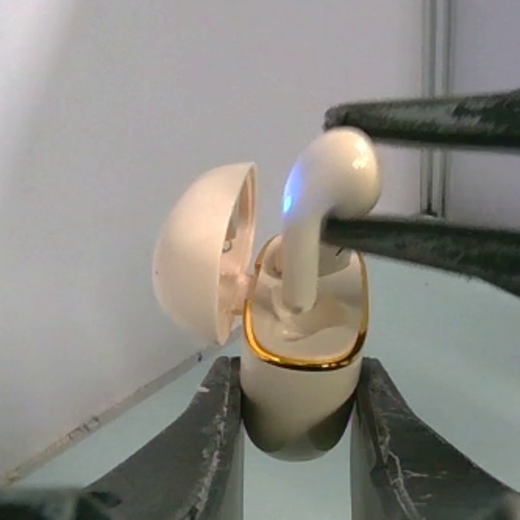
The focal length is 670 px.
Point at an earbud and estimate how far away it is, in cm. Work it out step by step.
Position in the image: (331, 188)
Edges: (281, 271), (365, 136)
Span in the image = √((365 - 281)² + (271 - 136)²) = 159 px
Real span ≈ 2.6 cm
Distance = focal length · real span / span in the image = 670 · 2.6 / 159 = 11.0 cm
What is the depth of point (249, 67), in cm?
65.1
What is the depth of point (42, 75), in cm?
50.7
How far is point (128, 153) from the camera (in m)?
0.585
